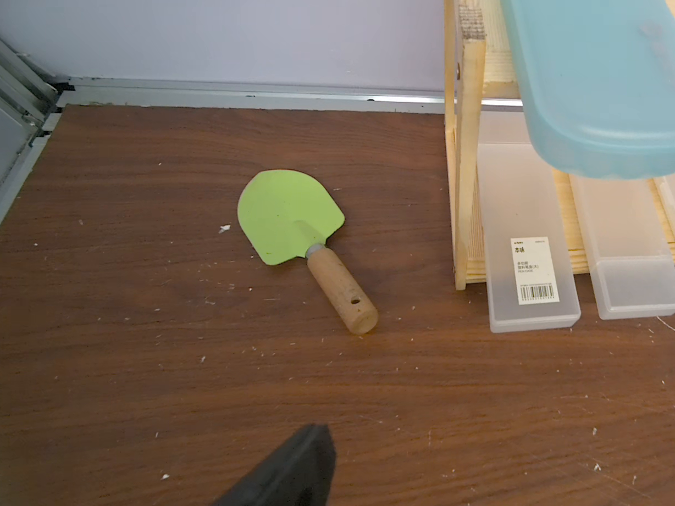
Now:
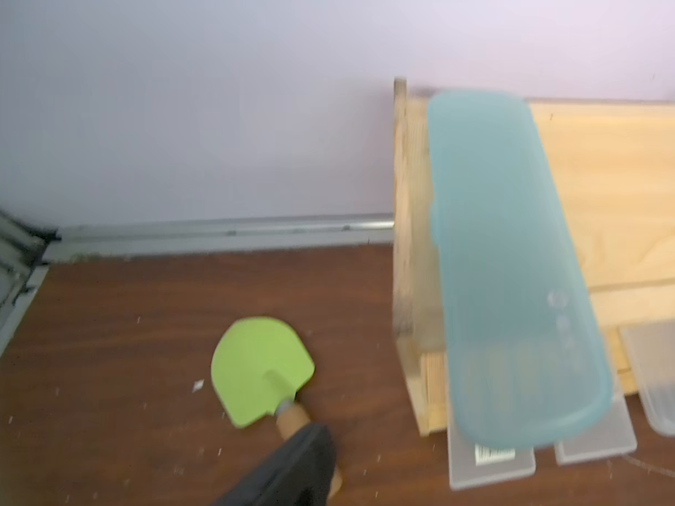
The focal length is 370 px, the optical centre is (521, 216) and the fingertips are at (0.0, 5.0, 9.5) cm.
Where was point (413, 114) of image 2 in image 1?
out of view
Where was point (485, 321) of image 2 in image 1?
[569, 36]
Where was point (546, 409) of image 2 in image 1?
[642, 120]
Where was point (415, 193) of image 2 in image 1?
out of view
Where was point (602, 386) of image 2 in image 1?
out of view
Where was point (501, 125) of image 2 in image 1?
out of view
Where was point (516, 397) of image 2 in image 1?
[608, 101]
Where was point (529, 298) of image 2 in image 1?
[618, 22]
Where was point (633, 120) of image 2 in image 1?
out of view
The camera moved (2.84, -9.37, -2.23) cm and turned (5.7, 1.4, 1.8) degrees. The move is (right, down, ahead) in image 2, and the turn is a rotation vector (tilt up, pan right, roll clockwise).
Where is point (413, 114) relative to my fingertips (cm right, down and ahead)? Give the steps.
In image 1: out of view, so can't triangulate
Depth ≈ 24.1 cm
Right of the camera ≈ -7.0 cm
Down from the camera ≈ -6.3 cm
From the fingertips = (right, down, depth) - fingertips = (-7.0, -6.3, 24.1) - (0.0, 5.0, 9.5) = (-7.0, -11.3, 14.6) cm
Would the fingertips close on that exact spot? no
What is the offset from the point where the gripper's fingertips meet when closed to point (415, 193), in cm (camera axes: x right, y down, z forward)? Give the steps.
In image 1: out of view, so can't triangulate
Depth ≈ 20.7 cm
Right of the camera = (x - centre x) · depth / focal length = (415 - 521) · 20.7 / 370 = -5.9 cm
Down from the camera = (y - centre y) · depth / focal length = (193 - 216) · 20.7 / 370 = -1.3 cm
From the fingertips = (right, down, depth) - fingertips = (-5.9, -1.3, 20.7) - (0.0, 5.0, 9.5) = (-5.9, -6.3, 11.2) cm
Would the fingertips close on that exact spot? no
